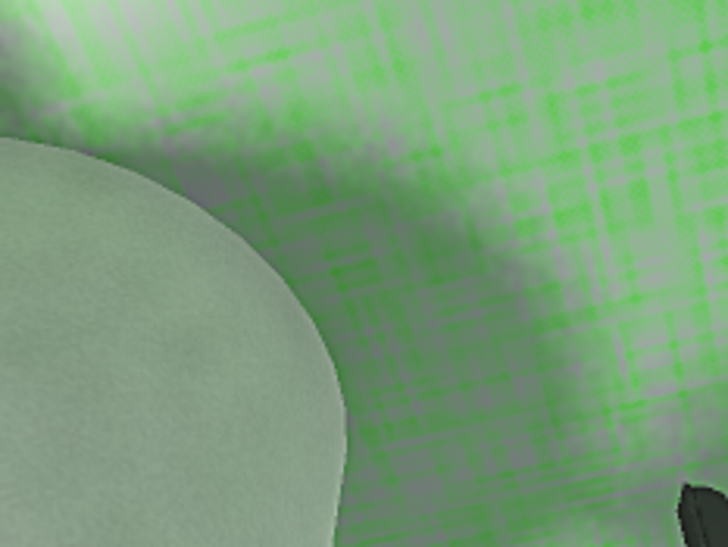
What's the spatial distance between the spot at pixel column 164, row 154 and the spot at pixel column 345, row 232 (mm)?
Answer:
25
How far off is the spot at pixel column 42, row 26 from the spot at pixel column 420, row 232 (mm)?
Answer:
52
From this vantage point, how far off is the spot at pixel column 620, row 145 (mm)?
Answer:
118
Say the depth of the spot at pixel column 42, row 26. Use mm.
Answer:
117
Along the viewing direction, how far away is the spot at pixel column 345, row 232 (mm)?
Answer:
127
